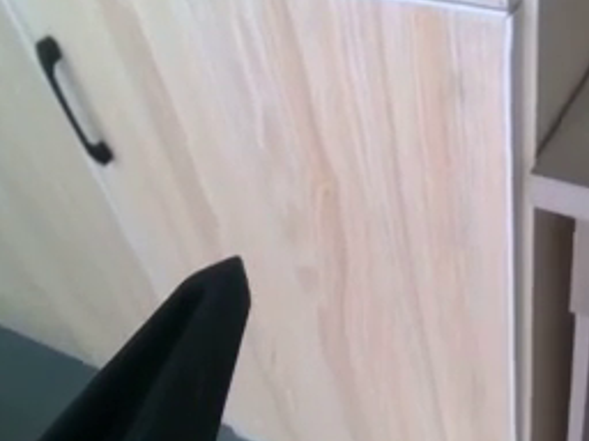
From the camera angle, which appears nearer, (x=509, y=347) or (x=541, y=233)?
(x=541, y=233)

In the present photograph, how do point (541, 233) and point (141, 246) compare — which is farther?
point (141, 246)

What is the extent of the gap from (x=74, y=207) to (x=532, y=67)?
545 mm

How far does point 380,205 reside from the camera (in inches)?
22.90

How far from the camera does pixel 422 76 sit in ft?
1.583

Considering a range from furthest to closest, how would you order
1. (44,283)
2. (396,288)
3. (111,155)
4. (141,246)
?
(44,283) → (141,246) → (111,155) → (396,288)

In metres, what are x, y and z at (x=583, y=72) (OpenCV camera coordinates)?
(0.207, -0.107, 0.531)

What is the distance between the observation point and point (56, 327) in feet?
3.744

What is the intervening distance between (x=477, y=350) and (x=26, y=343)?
899 millimetres

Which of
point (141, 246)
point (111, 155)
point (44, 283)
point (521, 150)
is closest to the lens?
point (521, 150)

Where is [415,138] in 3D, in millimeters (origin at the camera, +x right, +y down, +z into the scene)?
(83, -54, 518)

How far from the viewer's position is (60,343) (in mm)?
1178

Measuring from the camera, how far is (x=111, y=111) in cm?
68.9

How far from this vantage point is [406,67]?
1.589 ft

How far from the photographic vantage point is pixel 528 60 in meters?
0.449

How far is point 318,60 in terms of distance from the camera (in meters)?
0.524

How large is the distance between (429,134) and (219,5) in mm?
161

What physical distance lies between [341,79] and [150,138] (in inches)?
8.78

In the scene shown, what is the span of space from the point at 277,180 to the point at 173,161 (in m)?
0.107

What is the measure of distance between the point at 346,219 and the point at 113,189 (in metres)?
0.266

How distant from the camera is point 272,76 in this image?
1.828 ft

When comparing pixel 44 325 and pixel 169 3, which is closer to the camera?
pixel 169 3

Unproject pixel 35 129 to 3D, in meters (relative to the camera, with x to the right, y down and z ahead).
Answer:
(-0.233, -0.080, 0.784)
